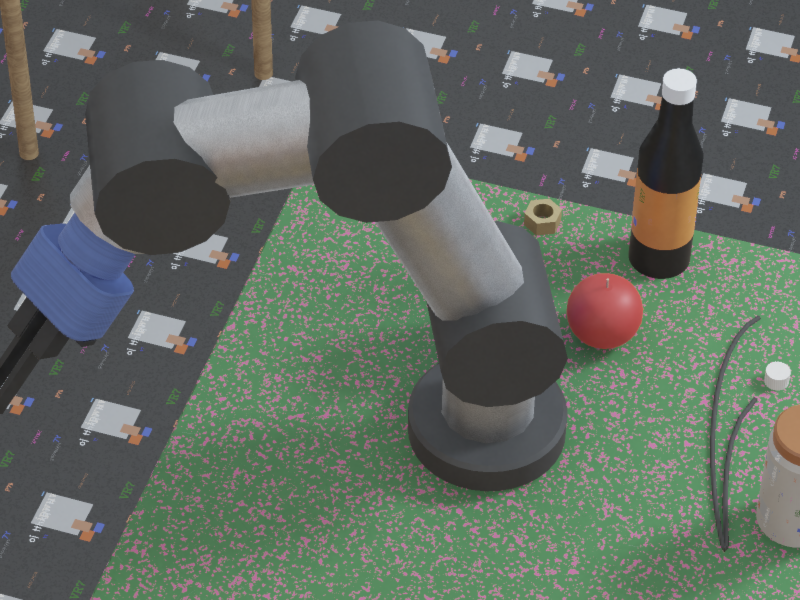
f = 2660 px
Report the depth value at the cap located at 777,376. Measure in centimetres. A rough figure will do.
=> 246 centimetres.
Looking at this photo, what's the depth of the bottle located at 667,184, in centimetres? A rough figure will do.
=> 247 centimetres.
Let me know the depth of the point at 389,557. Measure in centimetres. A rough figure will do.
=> 233 centimetres.
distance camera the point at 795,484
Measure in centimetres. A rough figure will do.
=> 227 centimetres.
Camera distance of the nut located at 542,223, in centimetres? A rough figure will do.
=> 259 centimetres.
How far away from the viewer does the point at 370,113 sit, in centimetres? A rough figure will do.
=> 205 centimetres.
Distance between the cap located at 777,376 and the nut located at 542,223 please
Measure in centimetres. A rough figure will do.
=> 29 centimetres.
